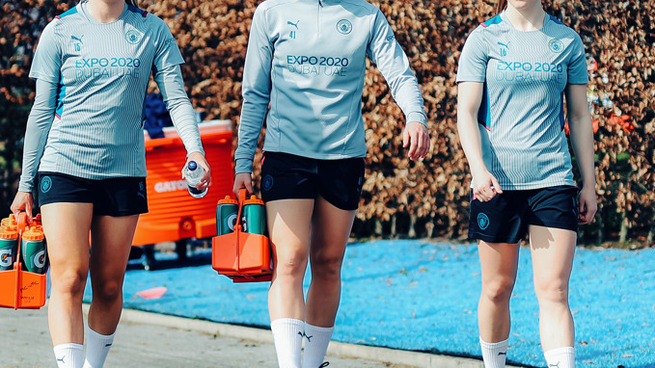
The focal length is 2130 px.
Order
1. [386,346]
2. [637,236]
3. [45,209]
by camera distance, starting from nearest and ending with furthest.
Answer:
1. [45,209]
2. [386,346]
3. [637,236]

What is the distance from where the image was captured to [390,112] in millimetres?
21115

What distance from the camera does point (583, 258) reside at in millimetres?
18642

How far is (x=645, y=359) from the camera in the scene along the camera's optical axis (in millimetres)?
11856

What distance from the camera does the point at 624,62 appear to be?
18.1 metres

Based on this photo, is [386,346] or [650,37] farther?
[650,37]

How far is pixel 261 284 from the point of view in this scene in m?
19.5

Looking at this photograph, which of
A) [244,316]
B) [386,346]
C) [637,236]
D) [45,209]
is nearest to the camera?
[45,209]

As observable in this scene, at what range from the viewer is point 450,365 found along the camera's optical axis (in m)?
12.5

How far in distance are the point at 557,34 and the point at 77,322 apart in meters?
2.47

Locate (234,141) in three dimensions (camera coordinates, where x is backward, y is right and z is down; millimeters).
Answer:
(-23768, -1036, -480)

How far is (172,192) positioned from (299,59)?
1162 cm

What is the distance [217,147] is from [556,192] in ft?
38.3

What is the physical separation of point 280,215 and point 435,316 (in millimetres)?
6144

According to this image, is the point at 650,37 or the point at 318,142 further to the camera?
the point at 650,37

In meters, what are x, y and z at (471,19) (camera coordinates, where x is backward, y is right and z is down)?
(-19.96, 1.35, -1.54)

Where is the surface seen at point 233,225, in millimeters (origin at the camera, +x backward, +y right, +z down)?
(-9809, -432, 194)

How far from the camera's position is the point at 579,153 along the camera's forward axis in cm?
958

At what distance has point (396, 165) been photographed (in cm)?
2171

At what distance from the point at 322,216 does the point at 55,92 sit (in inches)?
56.5

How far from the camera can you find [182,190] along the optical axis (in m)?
21.4

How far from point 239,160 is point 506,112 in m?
1.29

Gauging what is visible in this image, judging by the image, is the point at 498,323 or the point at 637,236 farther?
the point at 637,236
